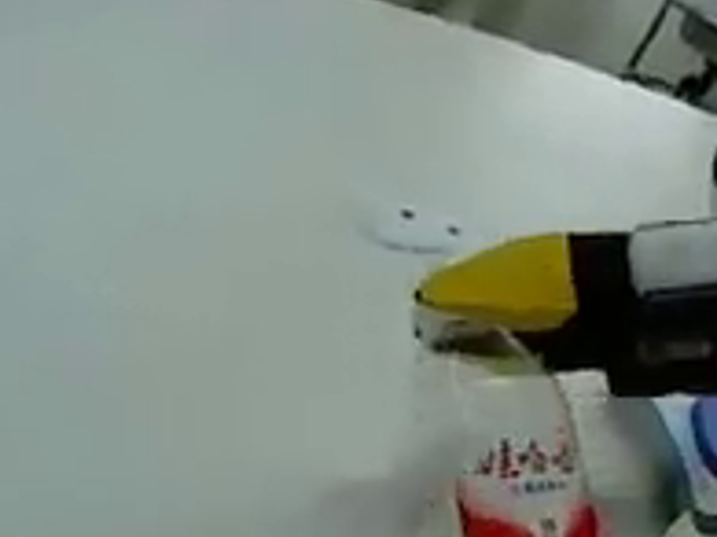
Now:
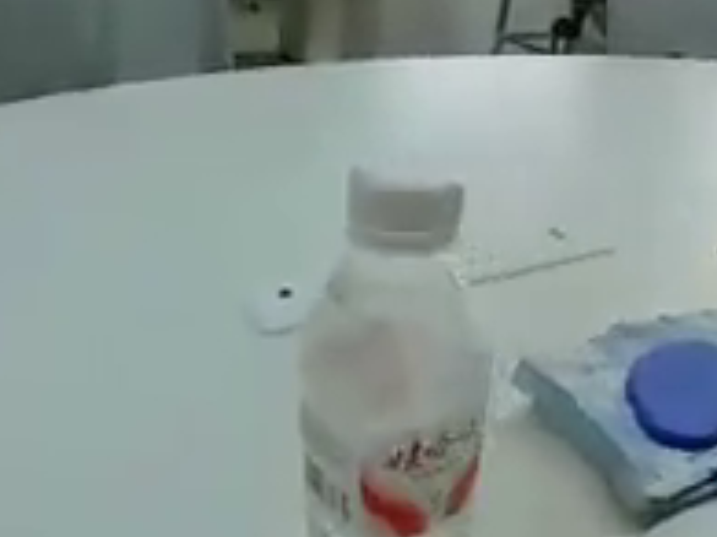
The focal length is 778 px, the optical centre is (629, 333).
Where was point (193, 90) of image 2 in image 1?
[341, 3]
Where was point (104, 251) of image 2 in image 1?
[242, 111]
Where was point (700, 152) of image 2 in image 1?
out of view
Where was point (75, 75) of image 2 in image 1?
out of view
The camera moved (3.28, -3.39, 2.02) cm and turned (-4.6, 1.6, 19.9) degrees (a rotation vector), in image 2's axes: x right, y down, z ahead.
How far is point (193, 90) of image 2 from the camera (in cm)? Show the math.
Match in image 1: (341, 3)
Lens distortion: too large to triangulate
Estimated depth ≈ 77.8 cm
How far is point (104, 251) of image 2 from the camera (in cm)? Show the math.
Match in image 1: (242, 111)
Lens distortion: too large to triangulate
Estimated depth ≈ 44.9 cm
